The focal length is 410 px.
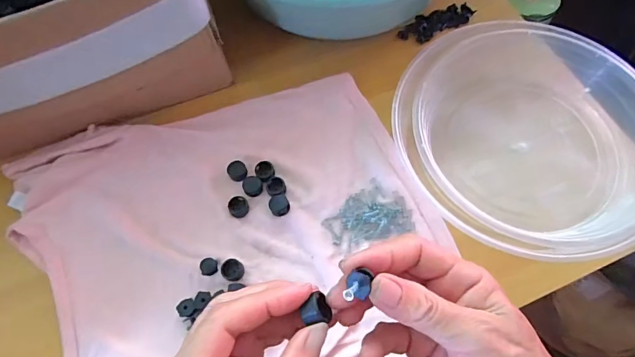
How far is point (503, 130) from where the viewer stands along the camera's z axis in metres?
0.390

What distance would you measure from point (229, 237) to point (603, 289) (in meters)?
0.618

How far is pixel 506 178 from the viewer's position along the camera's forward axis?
379 millimetres

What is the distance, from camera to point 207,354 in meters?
0.185

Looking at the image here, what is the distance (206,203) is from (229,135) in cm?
6.8

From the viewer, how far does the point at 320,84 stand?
0.403m

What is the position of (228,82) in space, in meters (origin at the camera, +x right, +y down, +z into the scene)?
(-0.088, -0.096, 0.411)

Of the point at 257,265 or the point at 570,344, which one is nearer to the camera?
the point at 257,265

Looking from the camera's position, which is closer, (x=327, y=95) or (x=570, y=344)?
(x=327, y=95)

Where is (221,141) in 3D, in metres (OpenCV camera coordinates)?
(-0.089, -0.035, 0.384)

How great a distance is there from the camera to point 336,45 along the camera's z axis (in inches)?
17.58

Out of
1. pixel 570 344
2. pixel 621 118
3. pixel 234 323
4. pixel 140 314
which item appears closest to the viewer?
pixel 234 323

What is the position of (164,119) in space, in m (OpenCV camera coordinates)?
(-0.147, -0.057, 0.397)

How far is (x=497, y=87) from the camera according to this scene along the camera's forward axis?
0.395 metres

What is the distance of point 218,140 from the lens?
38.4 cm

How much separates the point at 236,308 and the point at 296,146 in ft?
0.689

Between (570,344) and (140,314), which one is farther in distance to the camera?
(570,344)

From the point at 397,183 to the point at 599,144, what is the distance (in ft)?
0.626

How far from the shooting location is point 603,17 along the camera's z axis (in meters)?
1.029

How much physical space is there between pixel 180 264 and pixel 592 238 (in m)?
0.325

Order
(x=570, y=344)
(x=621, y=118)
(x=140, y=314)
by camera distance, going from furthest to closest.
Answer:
(x=570, y=344), (x=621, y=118), (x=140, y=314)

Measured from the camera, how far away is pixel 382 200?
0.363 metres

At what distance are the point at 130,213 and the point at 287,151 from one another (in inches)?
5.87
